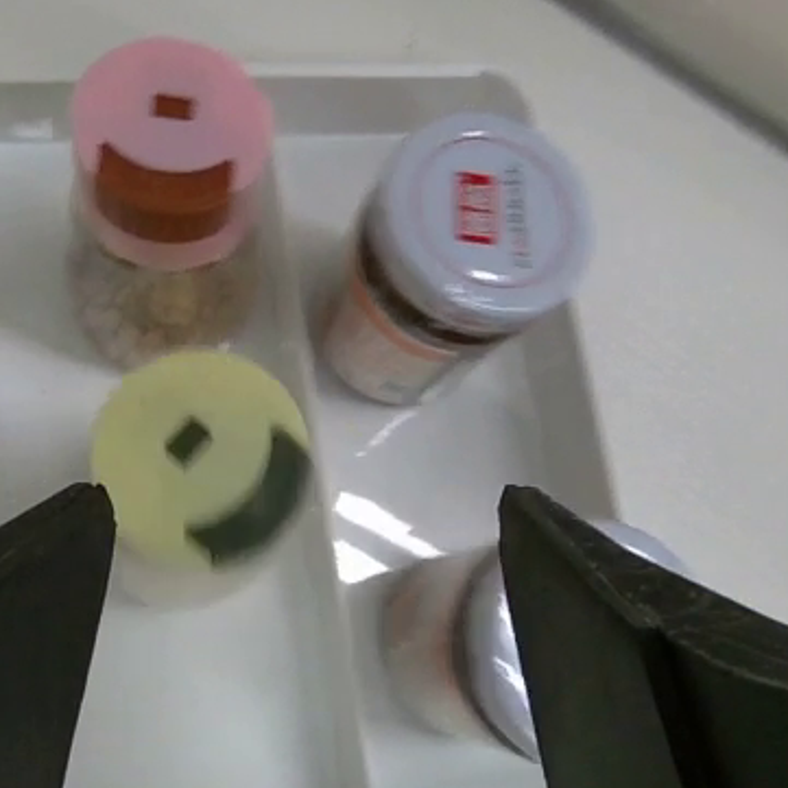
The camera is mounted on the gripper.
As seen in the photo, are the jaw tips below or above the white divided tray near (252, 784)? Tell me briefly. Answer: The jaw tips appear above the white divided tray near (252, 784) in the photo.
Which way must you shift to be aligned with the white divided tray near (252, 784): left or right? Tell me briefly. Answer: Should be left.
